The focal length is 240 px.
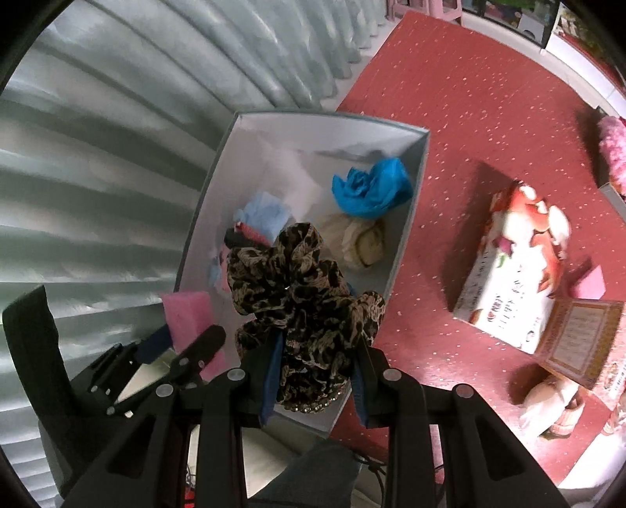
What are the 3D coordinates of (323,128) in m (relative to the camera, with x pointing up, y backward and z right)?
(0.141, -0.216, 0.009)

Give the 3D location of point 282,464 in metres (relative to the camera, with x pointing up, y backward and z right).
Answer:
(-0.479, -0.438, -0.077)

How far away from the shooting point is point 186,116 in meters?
0.43

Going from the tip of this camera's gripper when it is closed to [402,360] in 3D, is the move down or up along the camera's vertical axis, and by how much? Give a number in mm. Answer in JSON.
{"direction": "down", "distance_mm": 71}

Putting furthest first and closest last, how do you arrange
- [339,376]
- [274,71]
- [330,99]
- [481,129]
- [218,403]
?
[330,99] → [274,71] → [481,129] → [339,376] → [218,403]

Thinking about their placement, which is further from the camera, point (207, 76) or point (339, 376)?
point (207, 76)

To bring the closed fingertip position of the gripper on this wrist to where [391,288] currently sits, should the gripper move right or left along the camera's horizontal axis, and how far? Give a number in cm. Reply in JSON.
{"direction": "right", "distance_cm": 5.6}

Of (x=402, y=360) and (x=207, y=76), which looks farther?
(x=207, y=76)

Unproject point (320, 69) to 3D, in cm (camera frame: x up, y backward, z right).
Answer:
(76.0, -69.3, 2.3)

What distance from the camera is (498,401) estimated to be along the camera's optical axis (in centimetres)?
20.3

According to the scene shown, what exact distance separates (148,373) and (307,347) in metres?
0.64

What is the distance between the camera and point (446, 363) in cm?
23.4

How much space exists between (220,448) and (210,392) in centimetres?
2.3

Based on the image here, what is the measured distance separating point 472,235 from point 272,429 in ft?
2.09

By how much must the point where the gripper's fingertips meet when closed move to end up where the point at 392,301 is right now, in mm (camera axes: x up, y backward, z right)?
(-2, -130, 86)

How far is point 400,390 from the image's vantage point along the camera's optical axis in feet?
0.21

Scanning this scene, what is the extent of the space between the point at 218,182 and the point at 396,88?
0.914 feet

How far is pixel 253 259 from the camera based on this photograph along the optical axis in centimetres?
10.7

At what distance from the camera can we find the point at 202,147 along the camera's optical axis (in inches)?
20.06

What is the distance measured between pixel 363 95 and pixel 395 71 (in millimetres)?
78

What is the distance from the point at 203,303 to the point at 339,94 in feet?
3.51

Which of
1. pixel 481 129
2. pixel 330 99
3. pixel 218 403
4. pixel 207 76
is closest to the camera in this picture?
pixel 218 403

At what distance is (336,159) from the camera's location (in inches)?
11.10

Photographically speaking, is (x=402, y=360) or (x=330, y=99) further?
(x=330, y=99)

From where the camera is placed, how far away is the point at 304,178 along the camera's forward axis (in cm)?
29.3

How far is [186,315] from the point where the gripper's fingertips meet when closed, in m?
0.10

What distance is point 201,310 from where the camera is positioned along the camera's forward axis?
0.16 meters
